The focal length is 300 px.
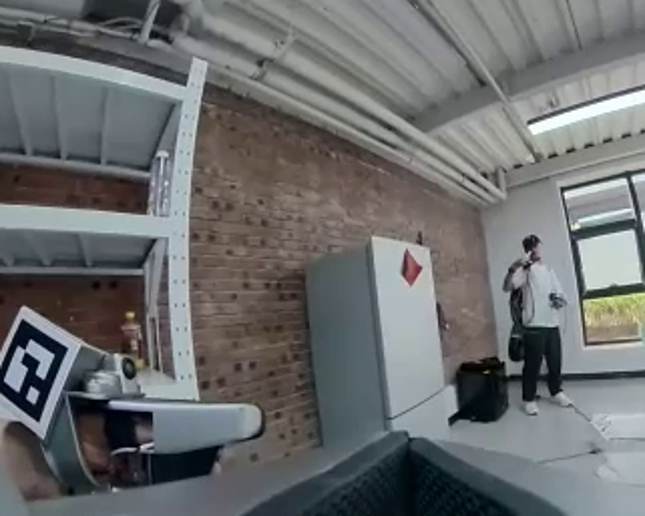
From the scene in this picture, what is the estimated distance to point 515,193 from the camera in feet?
11.817

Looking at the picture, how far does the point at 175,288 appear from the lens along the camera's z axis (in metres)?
0.791

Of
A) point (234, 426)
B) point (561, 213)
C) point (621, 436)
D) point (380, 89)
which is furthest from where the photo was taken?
point (561, 213)

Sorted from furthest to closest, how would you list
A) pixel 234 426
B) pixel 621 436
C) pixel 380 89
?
pixel 380 89
pixel 621 436
pixel 234 426

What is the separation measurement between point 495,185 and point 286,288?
3198 mm

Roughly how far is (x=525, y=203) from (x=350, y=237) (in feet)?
9.222

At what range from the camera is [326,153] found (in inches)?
88.14

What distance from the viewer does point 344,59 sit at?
6.715 feet

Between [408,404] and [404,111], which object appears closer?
[408,404]

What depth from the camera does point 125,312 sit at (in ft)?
4.205

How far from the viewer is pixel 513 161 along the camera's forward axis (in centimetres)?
332.3

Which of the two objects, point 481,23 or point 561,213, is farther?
point 561,213

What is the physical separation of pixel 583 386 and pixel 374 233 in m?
2.824

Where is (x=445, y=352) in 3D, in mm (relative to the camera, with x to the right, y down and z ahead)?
(1105, 871, 2593)

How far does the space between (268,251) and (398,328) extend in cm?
84.3

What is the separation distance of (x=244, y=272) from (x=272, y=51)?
116.1 cm

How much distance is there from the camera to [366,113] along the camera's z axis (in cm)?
220.6

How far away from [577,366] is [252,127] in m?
4.098

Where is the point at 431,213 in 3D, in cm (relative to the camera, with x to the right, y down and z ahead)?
(107.1, -46.6, 298.6)

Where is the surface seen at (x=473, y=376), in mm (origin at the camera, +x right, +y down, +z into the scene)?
(1249, 1009, 2276)

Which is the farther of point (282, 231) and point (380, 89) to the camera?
point (380, 89)

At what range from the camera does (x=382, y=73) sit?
216.3 cm

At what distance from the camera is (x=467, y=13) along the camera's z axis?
1.564 meters
